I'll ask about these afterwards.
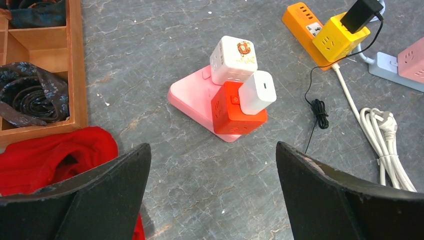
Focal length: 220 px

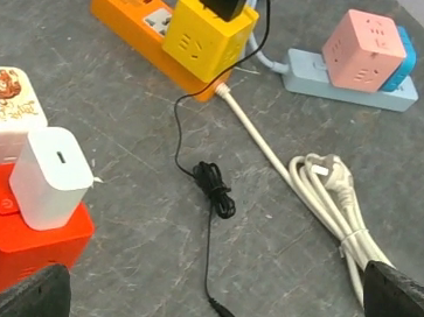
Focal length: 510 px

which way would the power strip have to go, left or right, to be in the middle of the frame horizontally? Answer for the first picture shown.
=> left
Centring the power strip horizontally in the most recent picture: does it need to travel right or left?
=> right
